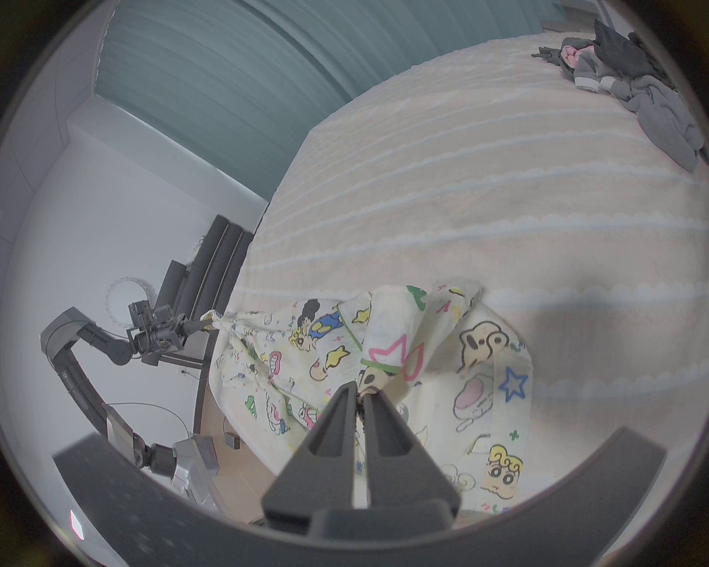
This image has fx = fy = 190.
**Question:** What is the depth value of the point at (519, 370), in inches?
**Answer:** 4.6 in.

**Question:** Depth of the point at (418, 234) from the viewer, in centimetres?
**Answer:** 23.2 cm.

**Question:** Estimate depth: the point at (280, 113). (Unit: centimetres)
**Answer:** 113.7 cm.

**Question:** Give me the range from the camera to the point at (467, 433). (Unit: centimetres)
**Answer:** 12.1 cm.

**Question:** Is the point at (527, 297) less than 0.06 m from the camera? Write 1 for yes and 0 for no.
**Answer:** 0

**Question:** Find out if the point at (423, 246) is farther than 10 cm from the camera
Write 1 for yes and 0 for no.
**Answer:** 1

